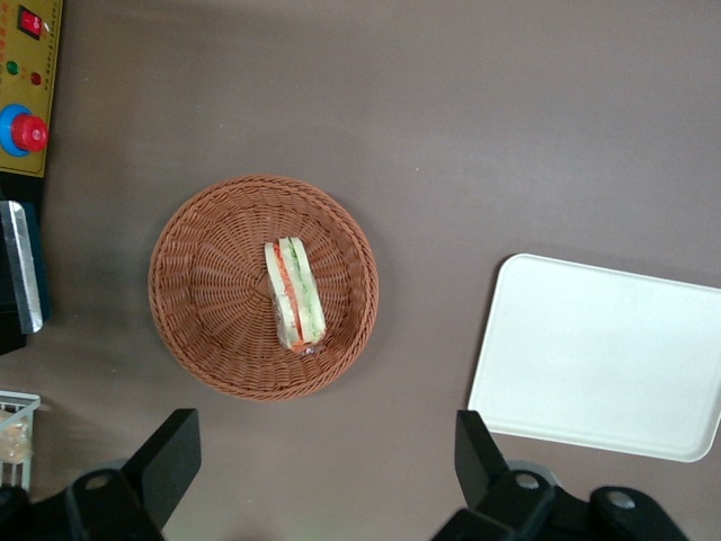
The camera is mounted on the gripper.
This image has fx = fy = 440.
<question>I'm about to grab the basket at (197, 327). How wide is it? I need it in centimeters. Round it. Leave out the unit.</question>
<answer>29</answer>
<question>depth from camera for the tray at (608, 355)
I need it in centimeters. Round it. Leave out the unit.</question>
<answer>63</answer>
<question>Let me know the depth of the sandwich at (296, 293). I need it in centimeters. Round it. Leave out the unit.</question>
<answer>52</answer>
